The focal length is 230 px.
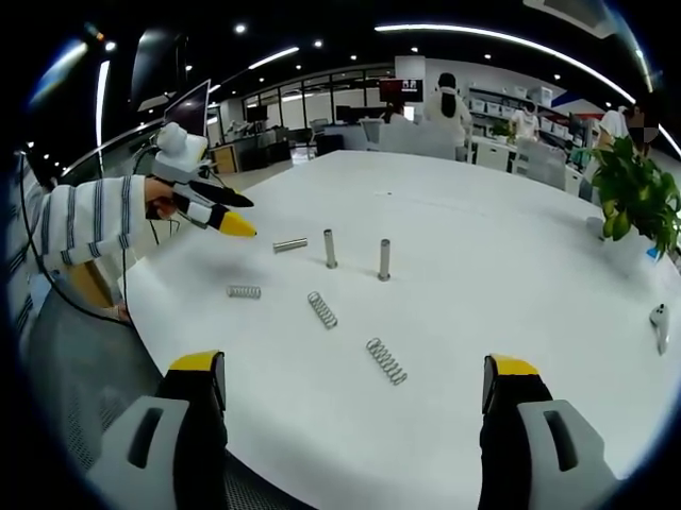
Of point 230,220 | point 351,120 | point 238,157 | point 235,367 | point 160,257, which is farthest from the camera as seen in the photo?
point 351,120

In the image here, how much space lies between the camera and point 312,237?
40.3 centimetres

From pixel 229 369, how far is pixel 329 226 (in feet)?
1.02

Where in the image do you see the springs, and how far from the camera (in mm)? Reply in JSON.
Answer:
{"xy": [244, 290], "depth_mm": 294}

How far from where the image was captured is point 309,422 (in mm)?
157

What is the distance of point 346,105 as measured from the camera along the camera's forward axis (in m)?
4.56

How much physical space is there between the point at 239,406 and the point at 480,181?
0.89 meters

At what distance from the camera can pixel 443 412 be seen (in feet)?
0.51

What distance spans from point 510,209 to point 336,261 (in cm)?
49.4

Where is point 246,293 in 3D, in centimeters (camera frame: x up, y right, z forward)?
(-4.9, -14.5, 28.9)

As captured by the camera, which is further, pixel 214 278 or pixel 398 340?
pixel 214 278

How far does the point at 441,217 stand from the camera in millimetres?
446

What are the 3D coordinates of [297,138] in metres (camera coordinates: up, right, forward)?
(3.120, -1.354, 5.122)

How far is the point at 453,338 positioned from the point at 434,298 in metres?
0.06

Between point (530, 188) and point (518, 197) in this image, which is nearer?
point (518, 197)

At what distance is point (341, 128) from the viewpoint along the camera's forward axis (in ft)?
13.91

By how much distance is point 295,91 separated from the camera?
16.137 ft

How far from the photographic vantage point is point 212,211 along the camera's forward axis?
0.722 feet
